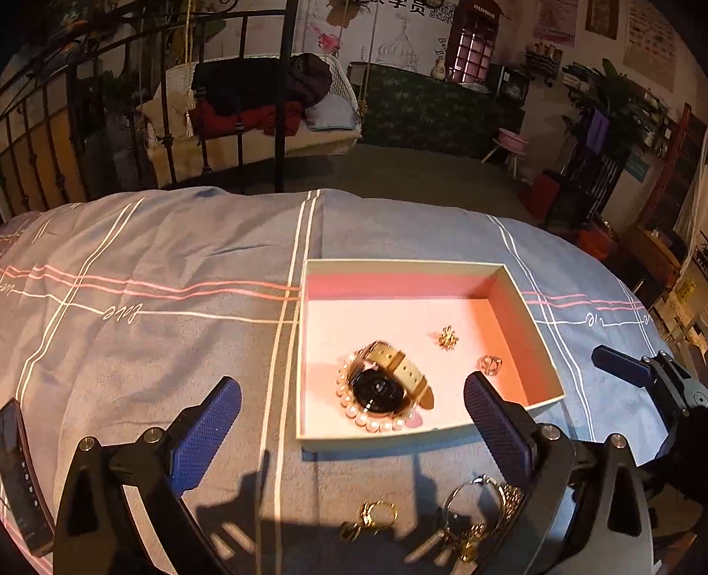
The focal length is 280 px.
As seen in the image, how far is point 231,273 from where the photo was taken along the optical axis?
0.28 m

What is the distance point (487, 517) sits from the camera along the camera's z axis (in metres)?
0.13

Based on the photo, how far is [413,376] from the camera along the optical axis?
0.547 ft

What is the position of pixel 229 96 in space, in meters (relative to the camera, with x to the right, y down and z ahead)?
(-0.613, -0.953, 1.044)

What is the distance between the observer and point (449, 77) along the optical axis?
2.12 meters

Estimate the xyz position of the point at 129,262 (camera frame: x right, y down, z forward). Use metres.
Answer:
(-0.285, -0.034, 0.268)

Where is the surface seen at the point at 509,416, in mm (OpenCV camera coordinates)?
(51, 42, 74)

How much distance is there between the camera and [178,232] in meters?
0.32

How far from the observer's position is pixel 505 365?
0.23 meters

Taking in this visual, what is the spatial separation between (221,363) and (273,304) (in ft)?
0.26

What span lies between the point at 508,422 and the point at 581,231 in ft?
7.36

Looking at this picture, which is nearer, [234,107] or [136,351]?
[136,351]

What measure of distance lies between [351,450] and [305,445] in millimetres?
34

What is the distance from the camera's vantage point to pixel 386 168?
1.84 m

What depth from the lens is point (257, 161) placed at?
45.48 inches

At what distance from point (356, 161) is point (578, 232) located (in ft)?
6.03

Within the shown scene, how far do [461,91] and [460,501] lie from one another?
9.271ft

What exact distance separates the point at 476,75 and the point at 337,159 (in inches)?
78.27

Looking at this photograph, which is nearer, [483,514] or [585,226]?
[483,514]

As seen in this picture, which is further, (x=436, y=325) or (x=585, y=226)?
(x=585, y=226)

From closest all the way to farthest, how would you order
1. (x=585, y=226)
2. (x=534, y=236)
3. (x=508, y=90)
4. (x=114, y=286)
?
1. (x=114, y=286)
2. (x=534, y=236)
3. (x=585, y=226)
4. (x=508, y=90)

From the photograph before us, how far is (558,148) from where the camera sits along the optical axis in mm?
1983

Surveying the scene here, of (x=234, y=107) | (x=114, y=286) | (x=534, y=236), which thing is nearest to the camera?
(x=114, y=286)
